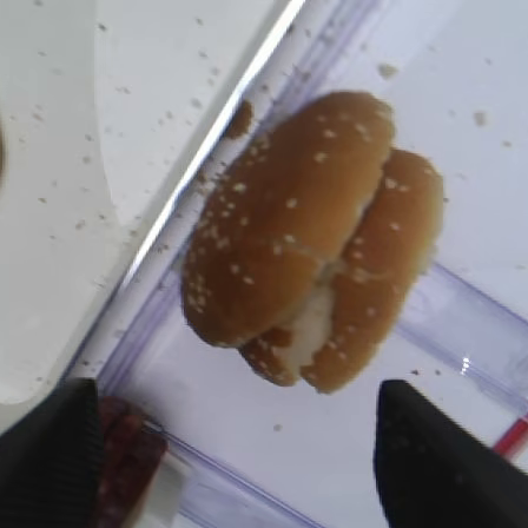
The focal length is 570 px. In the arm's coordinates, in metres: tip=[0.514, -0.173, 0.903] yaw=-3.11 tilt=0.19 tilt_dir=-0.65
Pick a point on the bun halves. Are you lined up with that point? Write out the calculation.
Bun halves: pixel (312, 242)
Where the gripper would land: (259, 343)
Error right in the picture ≈ 0.013 m
Error up in the picture ≈ 0.031 m
Picture right, in the arm's axes = (cos(yaw), sin(yaw)) = (cos(-3.11), sin(-3.11)) = (-1.000, -0.032)
Picture up, in the arm's axes = (-sin(yaw), cos(yaw)) = (0.032, -1.000)
Move = error right × picture right + error up × picture up = 0.013 × (-1.000, -0.032) + 0.031 × (0.032, -1.000) = (-0.012, -0.031) m
New position = tip + move = (0.514, -0.173) + (-0.012, -0.031) = (0.502, -0.204) m
Length of the move = √((-0.012)² + (-0.031)²) = 0.033 m
Lined up (within 0.02 m)? 0.033 ≥ 0.02, so no
